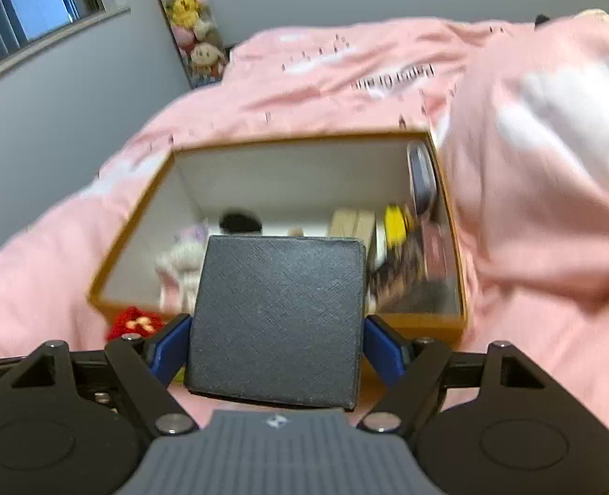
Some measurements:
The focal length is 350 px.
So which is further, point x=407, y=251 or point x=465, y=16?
point x=465, y=16
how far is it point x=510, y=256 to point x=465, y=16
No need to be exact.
188 centimeters
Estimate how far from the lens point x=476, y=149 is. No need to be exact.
24 centimeters
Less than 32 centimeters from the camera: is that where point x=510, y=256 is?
yes
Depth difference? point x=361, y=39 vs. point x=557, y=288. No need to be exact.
56 centimeters
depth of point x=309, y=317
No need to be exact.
12 centimeters
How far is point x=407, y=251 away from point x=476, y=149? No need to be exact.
10 centimeters
